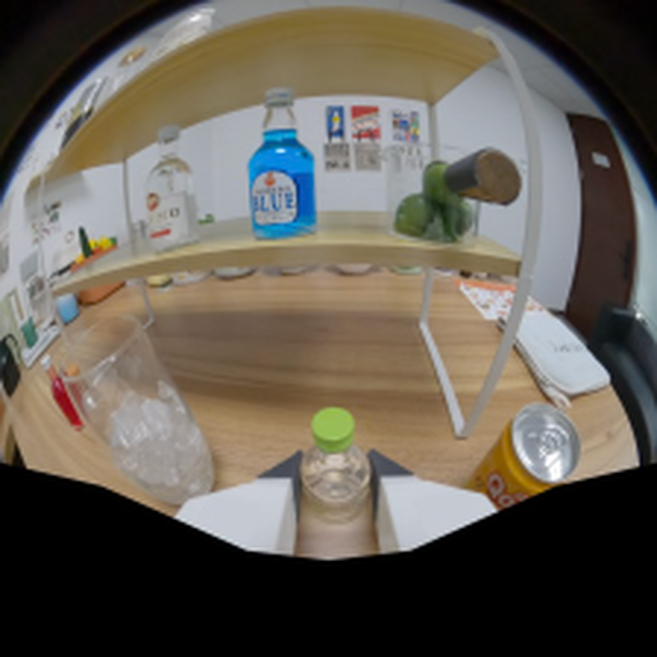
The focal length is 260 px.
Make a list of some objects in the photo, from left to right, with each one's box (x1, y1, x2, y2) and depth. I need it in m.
clear glass of ice: [59, 317, 214, 504]; 0.080 m
clear liquor bottle: [147, 126, 199, 252]; 0.128 m
blue liquor bottle: [249, 88, 317, 241]; 0.120 m
clear container of limes: [384, 144, 478, 243]; 0.113 m

